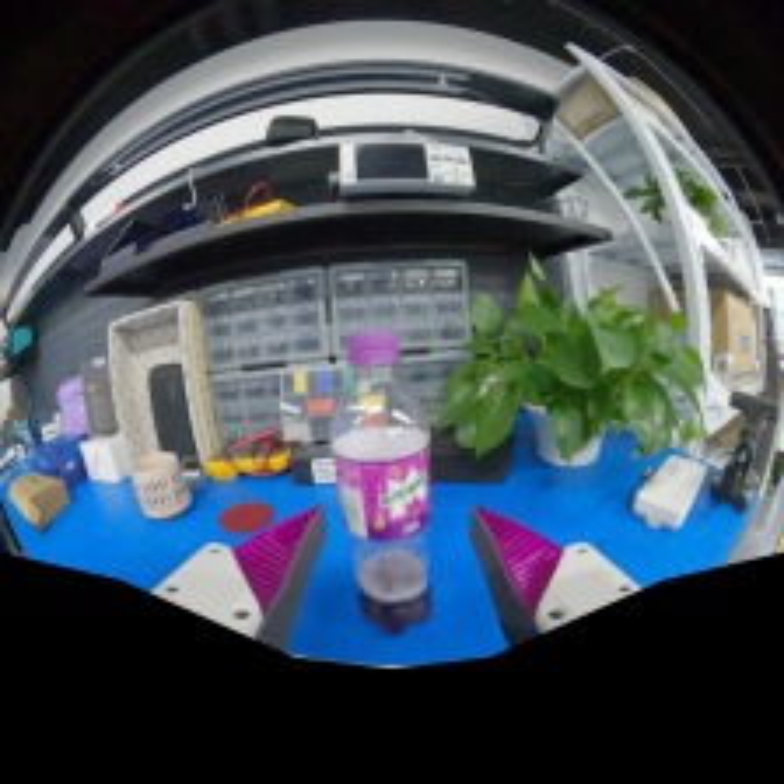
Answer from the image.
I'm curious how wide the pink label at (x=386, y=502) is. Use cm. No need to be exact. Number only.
5
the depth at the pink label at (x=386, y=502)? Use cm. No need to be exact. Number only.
16
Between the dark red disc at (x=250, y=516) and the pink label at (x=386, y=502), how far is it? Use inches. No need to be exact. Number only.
13
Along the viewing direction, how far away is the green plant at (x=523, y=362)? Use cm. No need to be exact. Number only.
36
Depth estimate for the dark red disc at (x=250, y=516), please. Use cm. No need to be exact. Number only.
38
